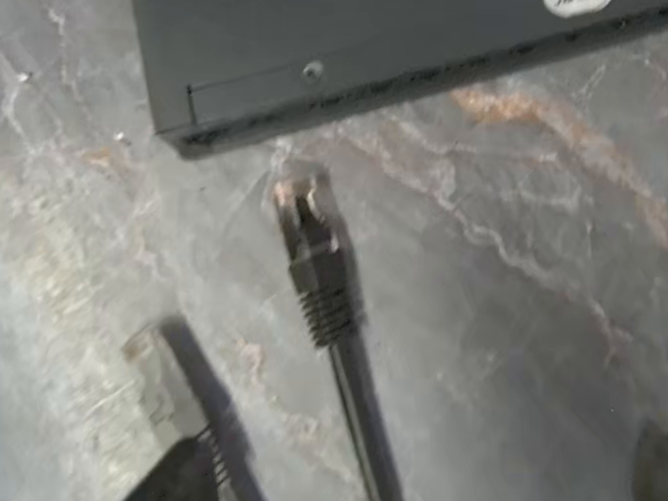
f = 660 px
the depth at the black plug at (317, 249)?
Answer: Roughly 0.184 m from the viewpoint.
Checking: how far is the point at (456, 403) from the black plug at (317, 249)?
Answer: Just about 0.055 m.
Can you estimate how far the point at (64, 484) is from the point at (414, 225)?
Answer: That's roughly 0.113 m.
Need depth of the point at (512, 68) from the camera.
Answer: Maybe 0.186 m.
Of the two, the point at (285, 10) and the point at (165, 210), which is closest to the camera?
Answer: The point at (285, 10) is closest.
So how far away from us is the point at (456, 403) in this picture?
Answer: I'd estimate 0.191 m.
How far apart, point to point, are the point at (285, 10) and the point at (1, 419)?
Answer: Around 0.129 m.
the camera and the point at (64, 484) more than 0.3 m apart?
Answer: No
